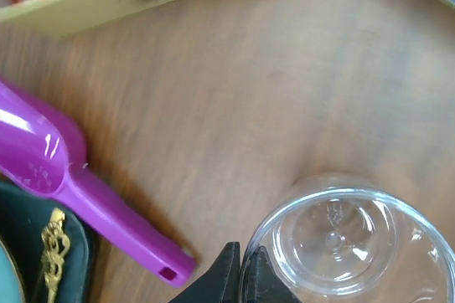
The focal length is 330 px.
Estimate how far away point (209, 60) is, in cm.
23.2
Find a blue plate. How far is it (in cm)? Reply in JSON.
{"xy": [7, 288], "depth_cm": 28.1}
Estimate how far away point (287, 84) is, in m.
0.23
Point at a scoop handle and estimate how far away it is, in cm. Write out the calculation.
Pixel: (84, 193)
Edge pixels: (64, 179), (190, 275)
Apparent span = √((190 − 64)² + (275 − 179)²) = 158 px
True span ≈ 11.1 cm
Distance = focal length × true span / apparent span = 330 × 11.1 / 158 = 23.2 cm
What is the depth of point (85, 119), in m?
0.26
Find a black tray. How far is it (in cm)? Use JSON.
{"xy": [20, 214], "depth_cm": 27.9}
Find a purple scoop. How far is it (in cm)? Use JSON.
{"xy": [38, 148], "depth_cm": 24.3}
